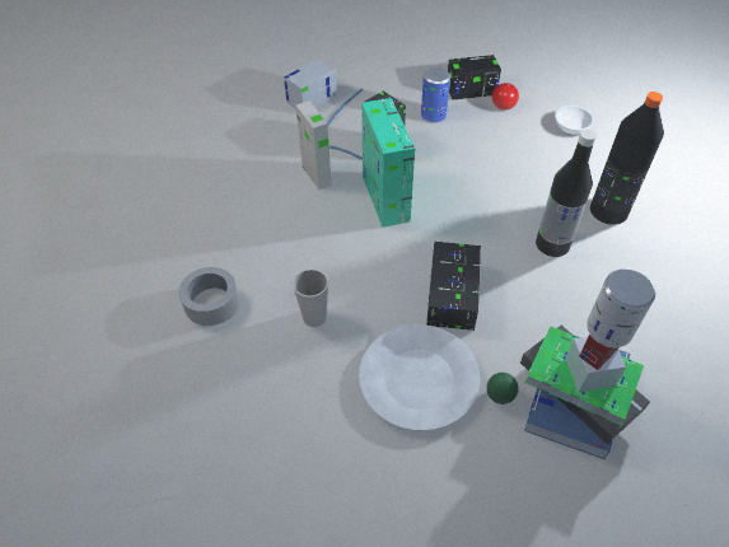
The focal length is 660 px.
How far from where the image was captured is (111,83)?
179.1 cm

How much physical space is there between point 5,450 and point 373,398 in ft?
2.048

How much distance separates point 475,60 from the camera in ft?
5.647

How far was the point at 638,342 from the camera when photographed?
1267 millimetres

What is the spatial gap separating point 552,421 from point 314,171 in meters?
0.755

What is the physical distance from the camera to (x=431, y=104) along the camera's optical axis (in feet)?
5.395

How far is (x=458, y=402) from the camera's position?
117.8 centimetres

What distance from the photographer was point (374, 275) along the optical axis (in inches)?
54.33

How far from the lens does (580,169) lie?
1.239 meters

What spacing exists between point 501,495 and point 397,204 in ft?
2.089

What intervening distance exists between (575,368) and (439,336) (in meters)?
0.272

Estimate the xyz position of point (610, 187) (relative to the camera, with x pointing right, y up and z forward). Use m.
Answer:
(0.525, 0.184, 1.398)

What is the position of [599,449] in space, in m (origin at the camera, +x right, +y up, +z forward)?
(0.402, -0.301, 1.104)

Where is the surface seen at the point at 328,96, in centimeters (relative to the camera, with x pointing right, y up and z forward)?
(-9.0, 45.7, 173.6)

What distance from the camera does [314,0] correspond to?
205.2 centimetres

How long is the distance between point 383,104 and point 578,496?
85.1 centimetres

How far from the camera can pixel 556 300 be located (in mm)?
1334

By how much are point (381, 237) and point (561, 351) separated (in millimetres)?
480
